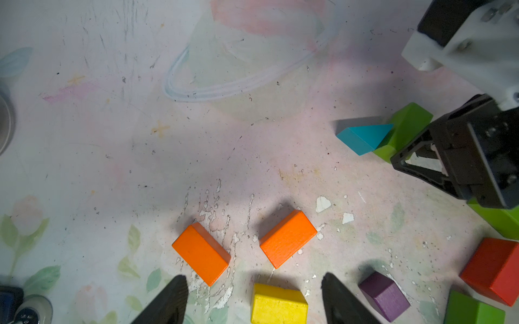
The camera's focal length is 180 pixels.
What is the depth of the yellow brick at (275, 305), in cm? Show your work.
Physical size ≈ 5.8 cm
Opposite edges: (252, 303), (308, 308)
Apparent size = √((308 − 252)² + (308 − 303)²) = 56 px
Depth = focal length × physical size ÷ apparent size = 180 × 5.8 ÷ 56 = 18.6 cm
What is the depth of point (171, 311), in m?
0.075
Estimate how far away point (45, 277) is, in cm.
21.8
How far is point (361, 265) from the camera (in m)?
0.221
